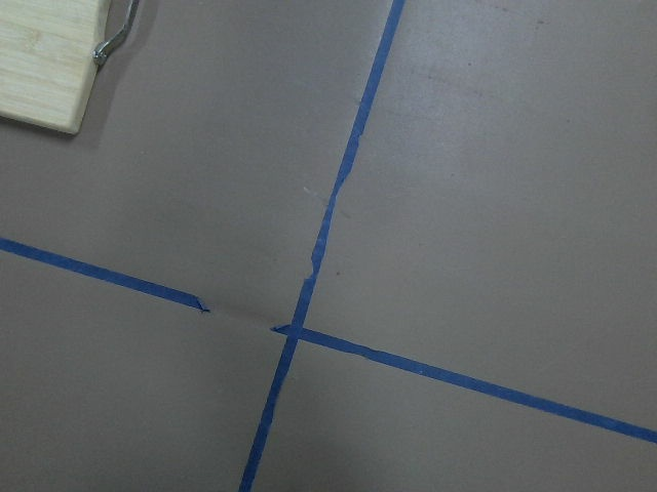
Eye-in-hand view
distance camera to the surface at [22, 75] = 38.7 centimeters
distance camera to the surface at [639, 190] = 41.6 centimeters
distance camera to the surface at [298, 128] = 40.8 centimeters
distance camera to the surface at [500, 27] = 41.9 centimeters
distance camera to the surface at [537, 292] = 40.8 centimeters
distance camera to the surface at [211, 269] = 39.9 centimeters
